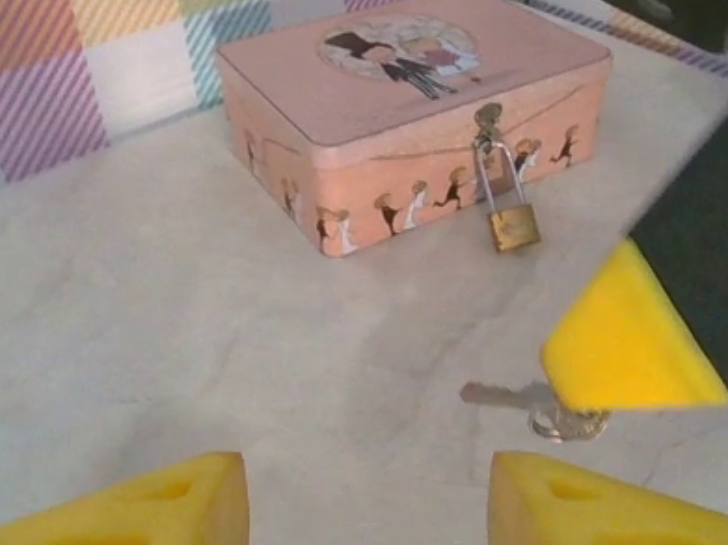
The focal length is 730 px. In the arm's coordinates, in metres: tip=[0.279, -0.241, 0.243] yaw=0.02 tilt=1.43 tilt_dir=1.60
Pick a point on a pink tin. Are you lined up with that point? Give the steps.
Pink tin: at (410, 103)
Where the gripper would land if lowered vertically: below the image
Offset right in the image ≈ 0.027 m
Offset up in the image ≈ 0.374 m
Image right, in the arm's axes = (cos(yaw), sin(yaw)) = (cos(0.02), sin(0.02)) = (1.000, 0.020)
Image up, in the arm's axes = (-sin(yaw), cos(yaw)) = (-0.020, 1.000)
Move = offset right × image right + offset up × image up = 0.027 × (1.000, 0.020) + 0.374 × (-0.020, 1.000) = (0.020, 0.375) m
New position = tip + move = (0.279, -0.241) + (0.020, 0.375) = (0.299, 0.134) m
Distance to move = √(0.020² + 0.375²) = 0.376 m
Lined up (within 0.02 m)? 0.376 ≥ 0.02, so no
